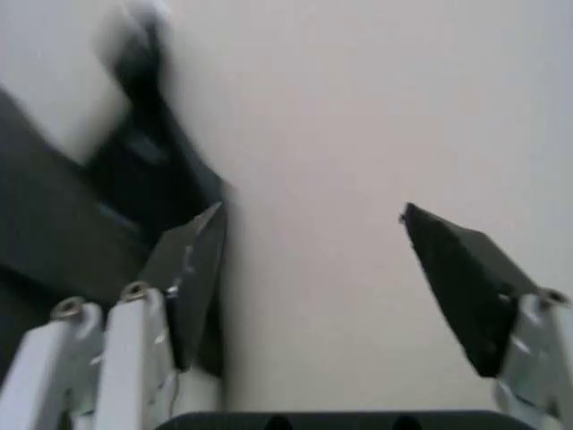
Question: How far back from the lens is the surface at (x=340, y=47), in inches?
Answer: 14.3 inches

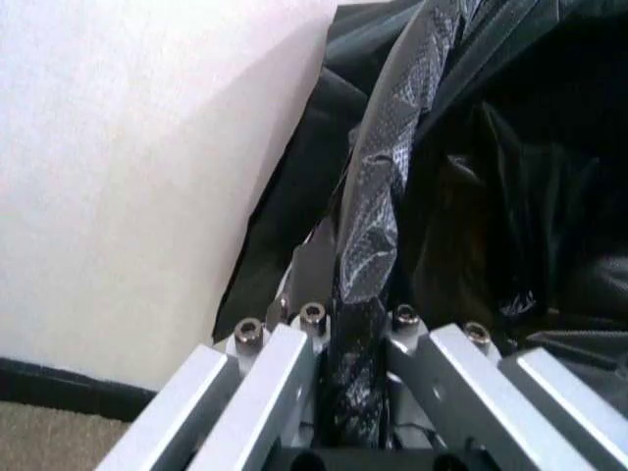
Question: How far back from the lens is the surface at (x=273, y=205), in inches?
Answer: 11.2 inches

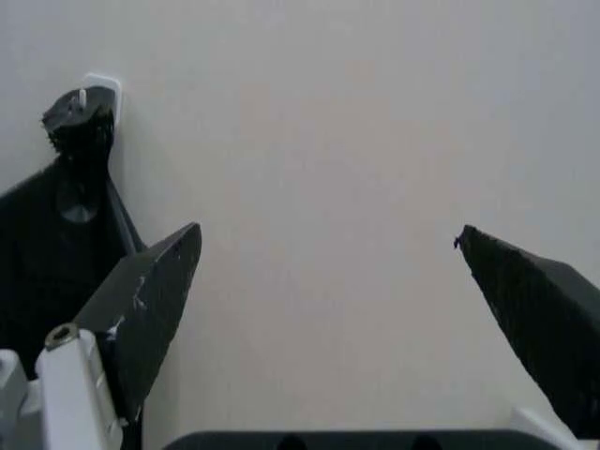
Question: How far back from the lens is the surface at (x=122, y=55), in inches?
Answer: 15.9 inches

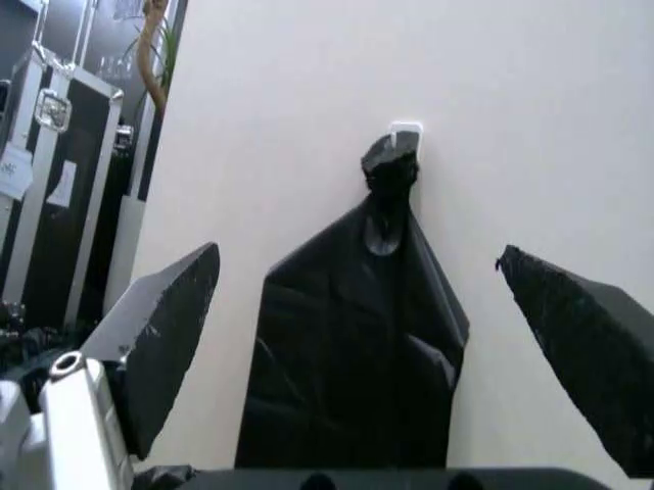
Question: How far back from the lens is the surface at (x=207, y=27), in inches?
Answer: 29.0 inches

